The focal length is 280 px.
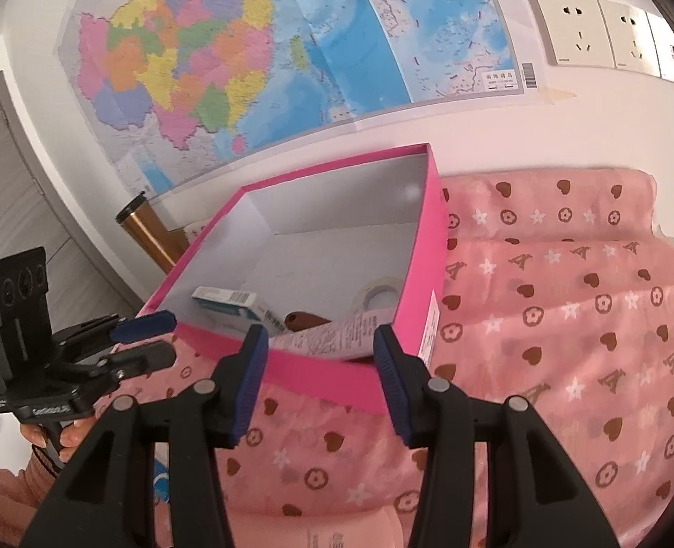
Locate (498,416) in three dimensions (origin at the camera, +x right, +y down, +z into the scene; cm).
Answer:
(4.8, 4.2, 6.5)

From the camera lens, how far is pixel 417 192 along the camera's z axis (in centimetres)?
31.4

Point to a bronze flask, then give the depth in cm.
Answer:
[147, 234], 47.3 cm

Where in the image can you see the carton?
(225,301)

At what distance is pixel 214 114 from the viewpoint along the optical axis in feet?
1.189

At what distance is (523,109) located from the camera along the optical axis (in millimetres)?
216

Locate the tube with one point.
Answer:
(331, 338)

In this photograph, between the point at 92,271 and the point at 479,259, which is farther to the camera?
the point at 92,271

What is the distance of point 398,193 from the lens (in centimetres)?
32.6

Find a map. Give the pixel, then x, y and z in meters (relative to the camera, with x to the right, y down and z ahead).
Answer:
(239, 64), at (-0.128, -0.280, 0.286)

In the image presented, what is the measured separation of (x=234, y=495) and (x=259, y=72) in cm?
48.1

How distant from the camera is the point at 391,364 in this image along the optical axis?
0.302 feet

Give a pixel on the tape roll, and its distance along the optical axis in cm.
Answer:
(376, 294), 29.5 cm

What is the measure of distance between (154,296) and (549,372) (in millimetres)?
408

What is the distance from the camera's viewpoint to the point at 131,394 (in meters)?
0.327

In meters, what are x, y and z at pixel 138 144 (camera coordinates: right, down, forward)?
(-0.448, -0.291, 0.475)

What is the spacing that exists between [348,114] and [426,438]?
1.105 feet

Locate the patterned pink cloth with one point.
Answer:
(560,340)

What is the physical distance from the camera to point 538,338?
0.191 m

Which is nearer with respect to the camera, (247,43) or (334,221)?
(247,43)

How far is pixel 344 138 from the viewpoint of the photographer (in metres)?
0.334

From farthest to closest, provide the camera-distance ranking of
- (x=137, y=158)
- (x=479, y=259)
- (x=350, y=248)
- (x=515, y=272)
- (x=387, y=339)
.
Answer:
(x=137, y=158) → (x=350, y=248) → (x=479, y=259) → (x=515, y=272) → (x=387, y=339)

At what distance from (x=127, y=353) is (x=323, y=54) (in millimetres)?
342
